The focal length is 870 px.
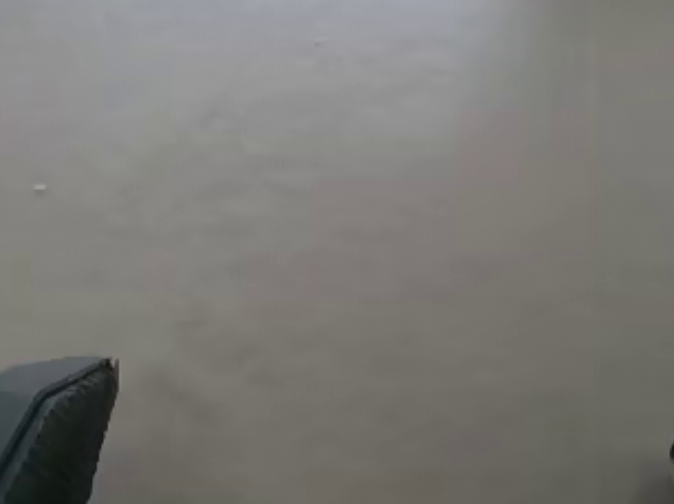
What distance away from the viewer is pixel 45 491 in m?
0.073

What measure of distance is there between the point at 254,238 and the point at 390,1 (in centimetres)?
8.4

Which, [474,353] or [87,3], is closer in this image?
[474,353]

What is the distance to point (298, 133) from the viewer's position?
0.156 m

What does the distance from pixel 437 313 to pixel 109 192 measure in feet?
0.184

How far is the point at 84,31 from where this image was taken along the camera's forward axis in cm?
17.6

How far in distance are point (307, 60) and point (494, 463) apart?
3.78 inches

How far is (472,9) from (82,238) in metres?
0.107

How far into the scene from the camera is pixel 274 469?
10.4 cm

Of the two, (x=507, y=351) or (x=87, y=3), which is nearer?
(x=507, y=351)

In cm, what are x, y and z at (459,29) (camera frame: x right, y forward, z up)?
(2.6, 19.1, 4.6)

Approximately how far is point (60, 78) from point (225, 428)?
85 millimetres

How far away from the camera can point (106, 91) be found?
0.161m

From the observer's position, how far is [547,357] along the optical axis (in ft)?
0.395

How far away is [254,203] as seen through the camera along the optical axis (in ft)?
0.463

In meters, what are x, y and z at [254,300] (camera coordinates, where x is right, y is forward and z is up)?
(-0.012, 0.125, -0.007)

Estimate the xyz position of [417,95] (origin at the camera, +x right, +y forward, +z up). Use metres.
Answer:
(0.015, 0.169, 0.029)

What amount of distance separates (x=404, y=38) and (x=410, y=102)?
0.025 metres

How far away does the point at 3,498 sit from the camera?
0.064 meters

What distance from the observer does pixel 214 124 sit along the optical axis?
0.156m
